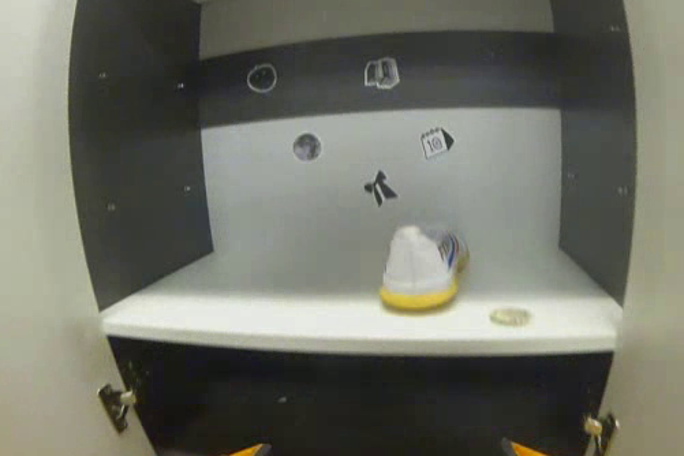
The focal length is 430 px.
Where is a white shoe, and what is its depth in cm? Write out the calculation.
Pixel: (428, 253)
Endpoints: (388, 261), (456, 276)
Size in the image = sqrt((456 - 388)**2 + (276 - 261)**2) = 70 px
Actual size ~ 5.6 cm
Distance from the camera = focal length * actual size / size in the image = 430 * 5.6 / 70 = 34.4 cm
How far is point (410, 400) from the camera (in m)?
0.517
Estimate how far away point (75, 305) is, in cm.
31.9
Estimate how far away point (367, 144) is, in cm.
52.2
